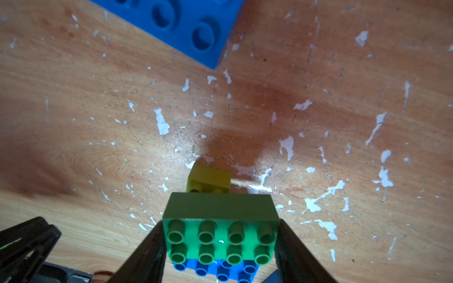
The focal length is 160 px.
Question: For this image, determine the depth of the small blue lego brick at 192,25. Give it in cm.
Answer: Approximately 6.1 cm

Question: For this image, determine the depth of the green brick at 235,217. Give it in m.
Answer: Approximately 0.080 m

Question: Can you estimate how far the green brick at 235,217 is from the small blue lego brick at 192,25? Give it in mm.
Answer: Approximately 82 mm

